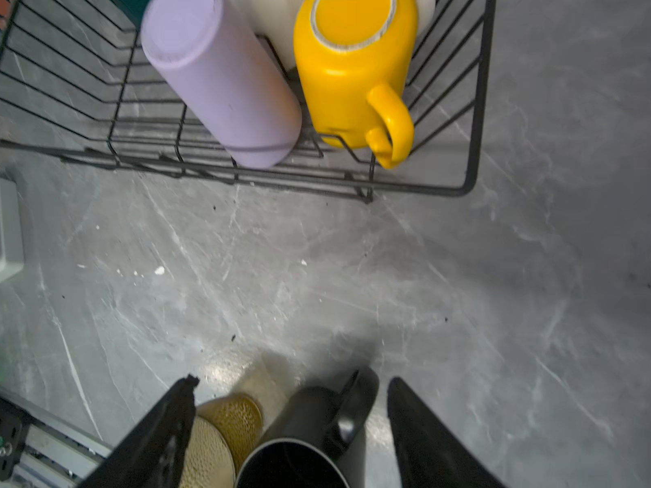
If the lilac tumbler and the yellow mug at (x=354, y=38) were swept leftward together in the camera's view, which of the yellow mug at (x=354, y=38) or the lilac tumbler would be at the back, liable to be bumped from behind? -> The yellow mug
If the screen darkens row by row starting at the bottom, which of the black mug at (x=286, y=466) or the lilac tumbler goes dark first? -> The black mug
A hand sweeping in sideways from the left side of the frame would come level with which one first, the lilac tumbler or the yellow mug at (x=354, y=38)? -> The lilac tumbler
Would the lilac tumbler need a longer hook than the black mug at (x=286, y=466) to pull it in to the camera? -> No
In a depth map coloured red for near and blue for far, would the black mug at (x=286, y=466) be bluer than the yellow mug at (x=354, y=38)? -> Yes
